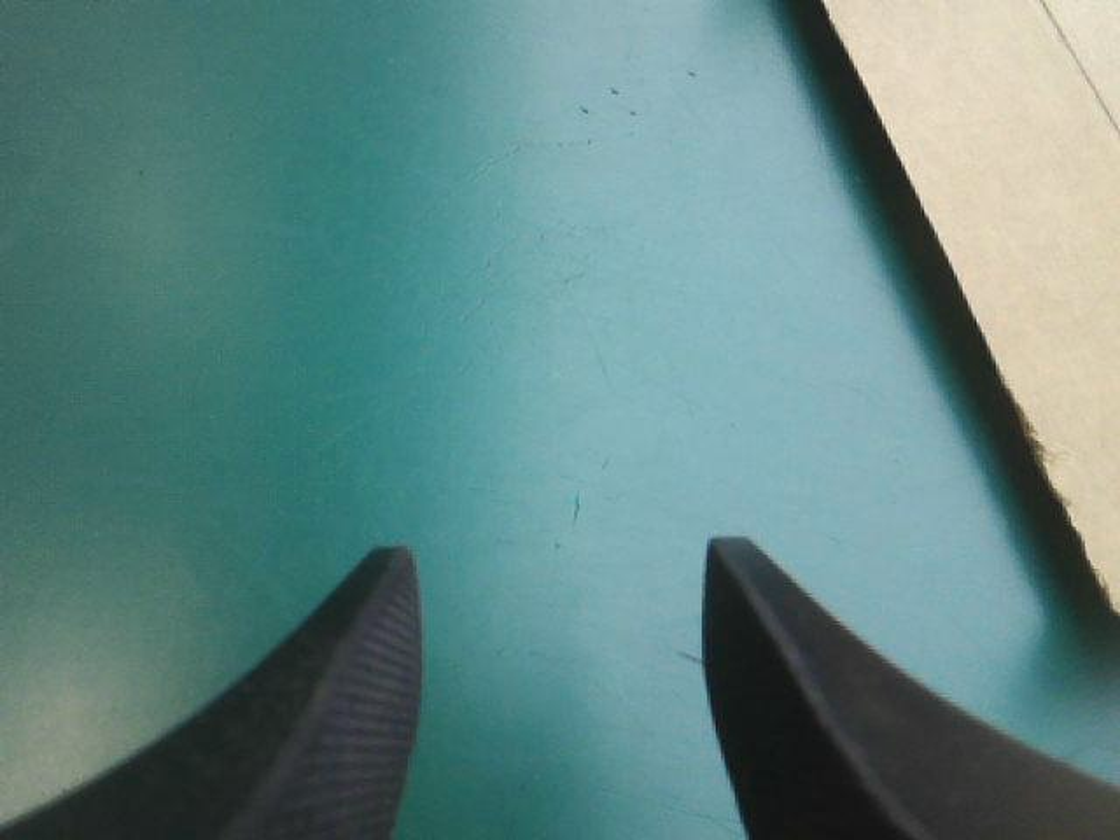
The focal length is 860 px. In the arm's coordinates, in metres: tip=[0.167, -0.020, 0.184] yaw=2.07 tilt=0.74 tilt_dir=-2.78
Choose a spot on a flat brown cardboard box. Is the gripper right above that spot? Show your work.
Flat brown cardboard box: at (1015, 174)
Going straight down, the gripper lands at: (509, 654)
Error right in the image: about 0.175 m
Error up in the image: about 0.153 m
Image right, in the arm's axes = (cos(yaw), sin(yaw)) = (cos(2.07), sin(2.07)) = (-0.479, 0.878)
Image up, in the arm's axes = (-sin(yaw), cos(yaw)) = (-0.878, -0.479)
Move = error right * image right + error up * image up = 0.175 * (-0.479, 0.878) + 0.153 * (-0.878, -0.479) = (-0.218, 0.080) m
New position = tip + move = (0.167, -0.020) + (-0.218, 0.080) = (-0.051, 0.060) m
Distance to move = sqrt((-0.218)^2 + 0.080^2) = 0.232 m
Lined up (within 0.02 m)? 0.232 >= 0.02, so no
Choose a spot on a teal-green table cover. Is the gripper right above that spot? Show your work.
Teal-green table cover: at (438, 261)
Going straight down, the gripper lands at: (509, 654)
Error right in the image: about -0.021 m
Error up in the image: about 0.118 m
Image right, in the arm's axes = (cos(yaw), sin(yaw)) = (cos(2.07), sin(2.07)) = (-0.479, 0.878)
Image up, in the arm's axes = (-sin(yaw), cos(yaw)) = (-0.878, -0.479)
Move = error right * image right + error up * image up = -0.021 * (-0.479, 0.878) + 0.118 * (-0.878, -0.479) = (-0.094, -0.075) m
New position = tip + move = (0.167, -0.020) + (-0.094, -0.075) = (0.073, -0.095) m
Distance to move = sqrt((-0.094)^2 + (-0.075)^2) = 0.120 m
Lined up (within 0.02 m)? 0.120 >= 0.02, so no
